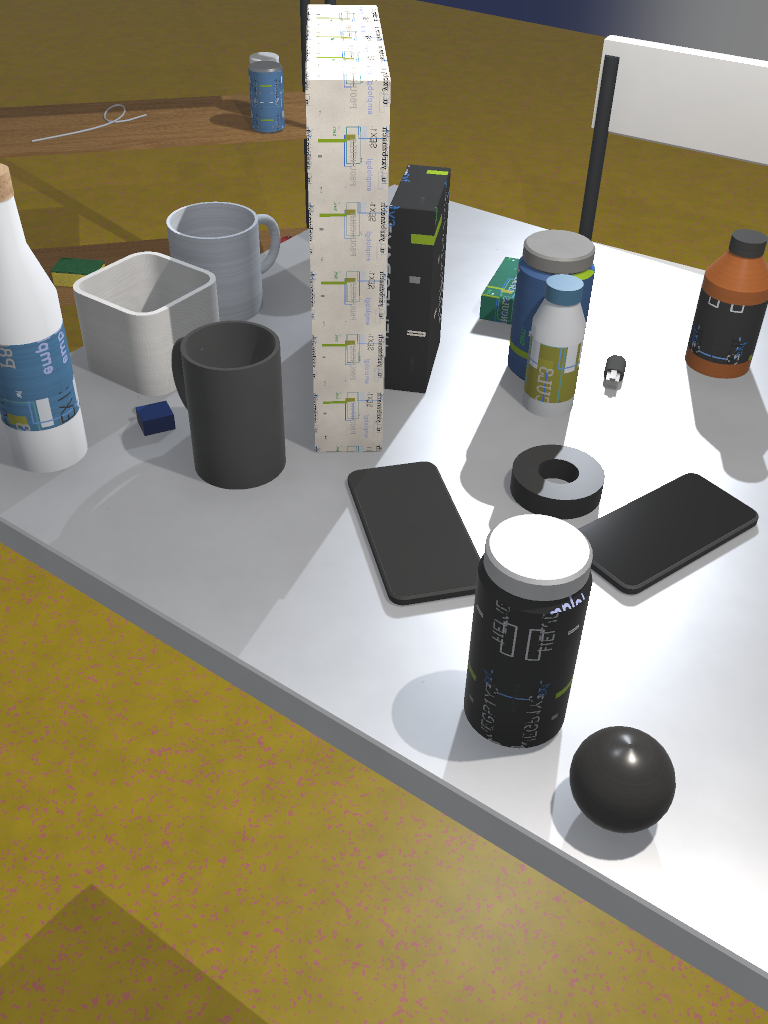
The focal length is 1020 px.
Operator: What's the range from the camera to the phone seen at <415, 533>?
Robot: The camera's distance to the phone seen at <415, 533> comes out to 74.5 cm.
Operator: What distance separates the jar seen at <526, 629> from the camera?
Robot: From the viewpoint of this photo, the jar seen at <526, 629> is 53.8 cm away.
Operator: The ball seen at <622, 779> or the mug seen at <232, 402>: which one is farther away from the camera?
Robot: For the ball seen at <622, 779> versus the mug seen at <232, 402>, the deeper object is the mug.
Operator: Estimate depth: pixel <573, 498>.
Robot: From the lens, pixel <573, 498> is about 76.4 cm away.
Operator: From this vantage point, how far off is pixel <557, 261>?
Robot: Pixel <557, 261> sits 84.2 cm from the camera.
